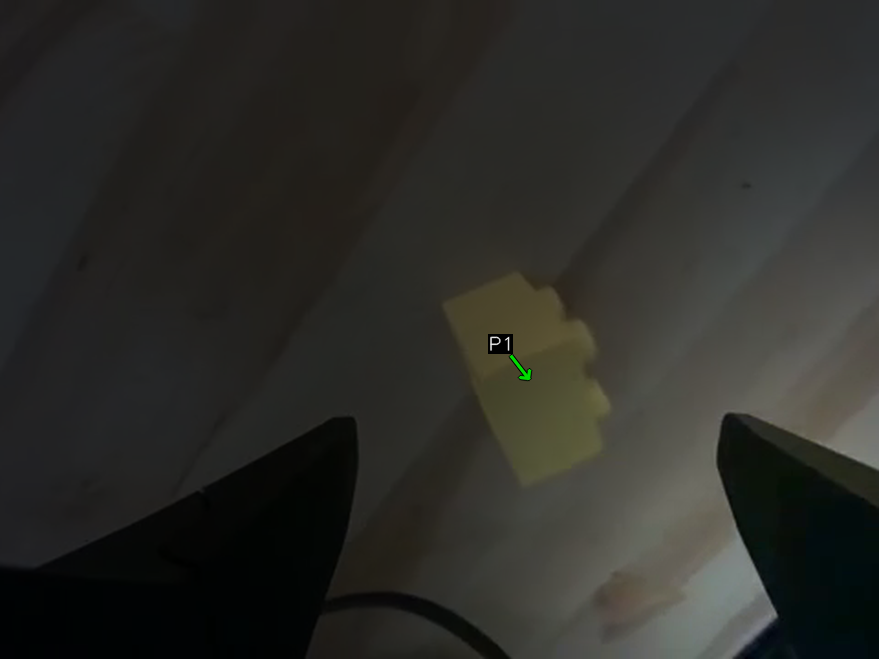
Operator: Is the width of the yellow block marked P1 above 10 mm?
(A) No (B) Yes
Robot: (B) Yes
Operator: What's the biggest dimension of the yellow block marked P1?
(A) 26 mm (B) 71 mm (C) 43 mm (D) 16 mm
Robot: (C) 43 mm
